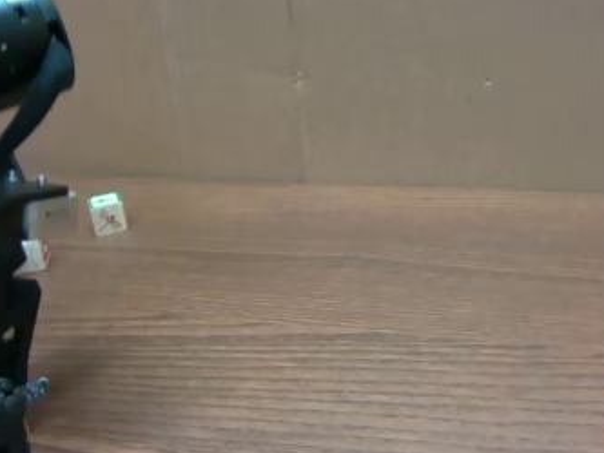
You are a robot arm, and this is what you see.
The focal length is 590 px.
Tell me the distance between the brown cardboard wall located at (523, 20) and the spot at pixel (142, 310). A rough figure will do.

42 centimeters.

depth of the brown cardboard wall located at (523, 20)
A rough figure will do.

53 centimeters.

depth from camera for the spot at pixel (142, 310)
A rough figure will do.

46 centimeters.

